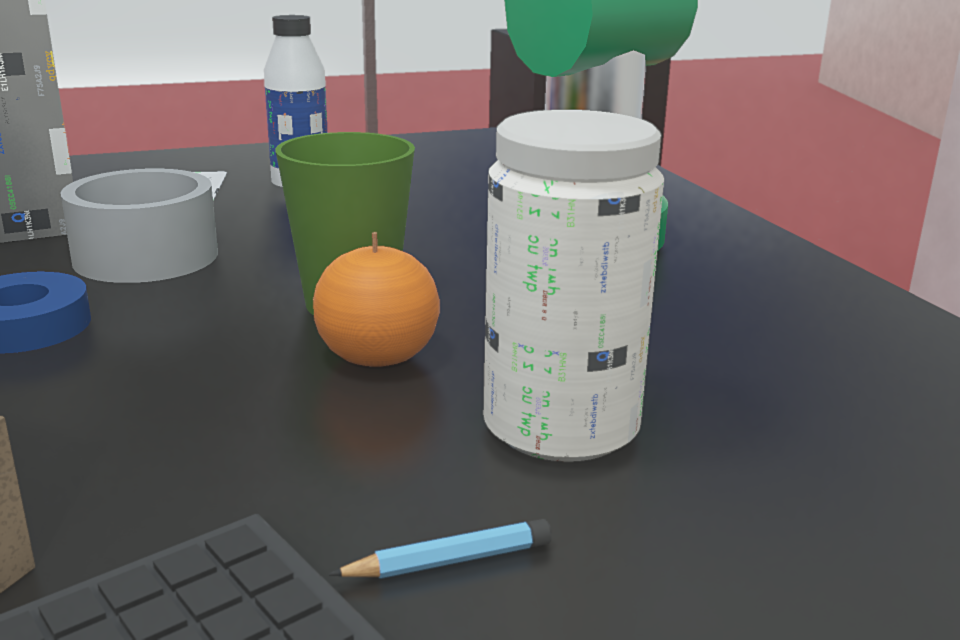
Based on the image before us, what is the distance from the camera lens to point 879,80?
464.0 centimetres

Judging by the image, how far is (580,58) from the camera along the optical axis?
602 millimetres

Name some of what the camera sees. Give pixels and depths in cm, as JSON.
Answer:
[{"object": "bottle", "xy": [293, 86], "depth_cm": 77.7}, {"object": "cup", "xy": [343, 196], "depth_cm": 52.6}]

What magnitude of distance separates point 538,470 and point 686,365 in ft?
0.44

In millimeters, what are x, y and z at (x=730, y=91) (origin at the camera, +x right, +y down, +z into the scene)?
(1280, -1168, 5021)

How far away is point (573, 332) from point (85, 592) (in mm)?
203

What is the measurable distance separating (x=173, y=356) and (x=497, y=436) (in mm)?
192

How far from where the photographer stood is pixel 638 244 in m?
0.40

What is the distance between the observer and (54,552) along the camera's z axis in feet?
1.21

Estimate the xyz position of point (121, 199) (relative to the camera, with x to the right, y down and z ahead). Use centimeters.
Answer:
(-24.5, -8.3, 67.3)

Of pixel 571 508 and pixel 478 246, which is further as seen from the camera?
pixel 478 246

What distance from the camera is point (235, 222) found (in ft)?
2.38

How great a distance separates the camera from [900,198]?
10.891 ft

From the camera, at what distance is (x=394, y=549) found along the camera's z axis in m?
0.36

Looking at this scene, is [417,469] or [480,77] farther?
[480,77]

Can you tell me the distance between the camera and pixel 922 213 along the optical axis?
124.75 inches

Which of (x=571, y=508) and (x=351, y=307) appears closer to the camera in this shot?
(x=571, y=508)

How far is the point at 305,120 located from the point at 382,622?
0.54 meters
